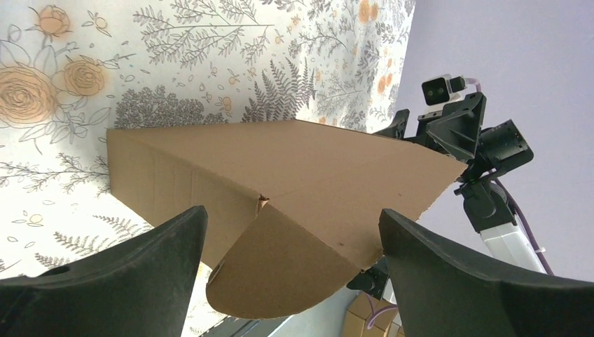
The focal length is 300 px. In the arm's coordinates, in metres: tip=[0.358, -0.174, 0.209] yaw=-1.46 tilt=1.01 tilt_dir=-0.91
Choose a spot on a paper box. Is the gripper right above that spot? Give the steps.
Paper box: at (293, 182)
Where the gripper would land: (294, 209)
Gap right in the image ≈ 0.027 m
Gap up in the image ≈ -0.001 m
Image right, in the arm's axes = (cos(yaw), sin(yaw)) = (cos(-1.46), sin(-1.46)) = (0.111, -0.994)
Image up, in the arm's axes = (-sin(yaw), cos(yaw)) = (0.994, 0.111)
Move = gap right · image right + gap up · image up = 0.027 · (0.111, -0.994) + (-0.001) · (0.994, 0.111) = (0.002, -0.027) m
New position = tip + move = (0.358, -0.174) + (0.002, -0.027) = (0.360, -0.201) m
Length of the move = √(0.002² + (-0.027)²) = 0.027 m
Lined up (within 0.02 m)? 0.027 ≥ 0.02, so no
